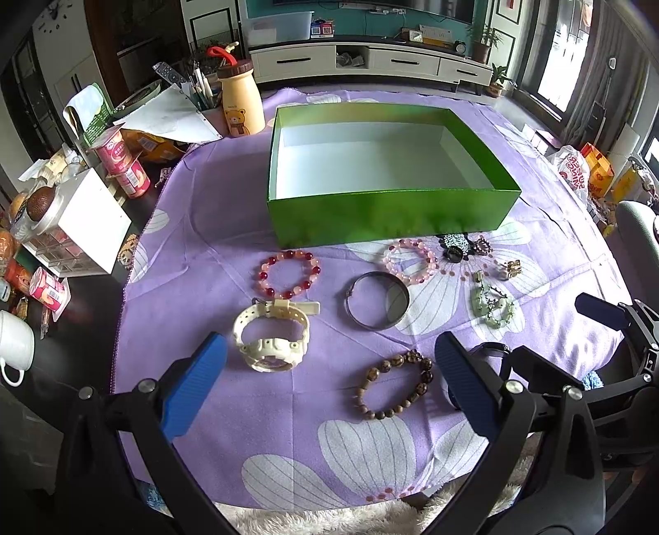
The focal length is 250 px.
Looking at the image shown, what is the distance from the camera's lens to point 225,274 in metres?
0.252

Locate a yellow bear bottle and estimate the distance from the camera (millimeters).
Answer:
(239, 103), 347 millimeters

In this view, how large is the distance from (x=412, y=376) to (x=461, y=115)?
0.579m

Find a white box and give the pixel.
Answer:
[89, 222]

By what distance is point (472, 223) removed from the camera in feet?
0.857

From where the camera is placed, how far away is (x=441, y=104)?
0.495 metres

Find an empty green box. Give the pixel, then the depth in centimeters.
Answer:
(387, 214), 23.5 centimeters

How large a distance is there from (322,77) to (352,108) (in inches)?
65.22

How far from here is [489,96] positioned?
174.3 centimetres

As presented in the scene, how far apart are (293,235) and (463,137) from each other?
0.293 metres

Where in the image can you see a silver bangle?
[377,305]

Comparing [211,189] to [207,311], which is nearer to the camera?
[207,311]

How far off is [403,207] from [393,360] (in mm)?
139

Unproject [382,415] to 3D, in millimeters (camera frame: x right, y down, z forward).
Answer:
(44, 126, 177)

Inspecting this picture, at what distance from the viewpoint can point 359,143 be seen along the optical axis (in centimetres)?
37.2

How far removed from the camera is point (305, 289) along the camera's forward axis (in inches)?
9.60

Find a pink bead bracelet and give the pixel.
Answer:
(412, 261)

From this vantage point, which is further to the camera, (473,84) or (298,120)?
(473,84)

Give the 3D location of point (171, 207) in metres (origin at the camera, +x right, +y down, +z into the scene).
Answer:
(-0.228, -0.077, 0.308)

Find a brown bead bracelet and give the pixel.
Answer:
[396, 391]

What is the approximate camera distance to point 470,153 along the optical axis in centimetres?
30.2

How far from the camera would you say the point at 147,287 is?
24.2 centimetres

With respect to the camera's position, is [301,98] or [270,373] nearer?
[270,373]
